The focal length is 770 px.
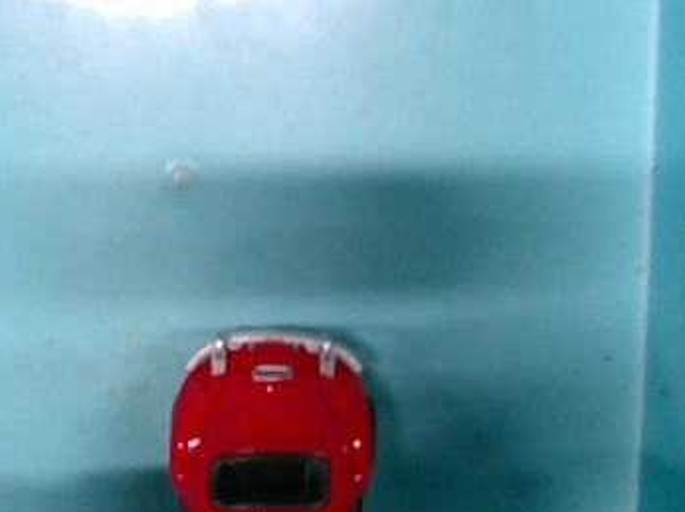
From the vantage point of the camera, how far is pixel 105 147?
6.85 inches

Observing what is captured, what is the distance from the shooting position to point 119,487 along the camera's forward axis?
0.193 meters

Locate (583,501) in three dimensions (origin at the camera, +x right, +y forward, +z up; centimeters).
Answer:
(6.4, 20.2, -6.6)

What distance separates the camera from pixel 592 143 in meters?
0.181

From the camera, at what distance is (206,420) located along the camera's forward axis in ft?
0.523

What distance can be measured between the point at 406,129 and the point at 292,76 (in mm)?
29

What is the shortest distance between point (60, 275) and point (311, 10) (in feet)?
0.276

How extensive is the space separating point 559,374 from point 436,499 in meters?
0.046

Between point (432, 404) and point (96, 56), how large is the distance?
115 millimetres

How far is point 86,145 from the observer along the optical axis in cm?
17.4

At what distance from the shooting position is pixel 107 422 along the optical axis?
189 mm

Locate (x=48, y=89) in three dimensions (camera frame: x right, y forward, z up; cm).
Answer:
(-6.5, 17.1, 3.7)

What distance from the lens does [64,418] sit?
188mm

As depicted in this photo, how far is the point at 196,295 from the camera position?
183mm

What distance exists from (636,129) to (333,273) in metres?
0.079

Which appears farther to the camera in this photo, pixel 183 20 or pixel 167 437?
pixel 167 437

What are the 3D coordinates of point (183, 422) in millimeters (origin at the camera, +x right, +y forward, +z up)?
(-34, 162, -36)

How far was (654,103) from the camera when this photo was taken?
18.0 cm
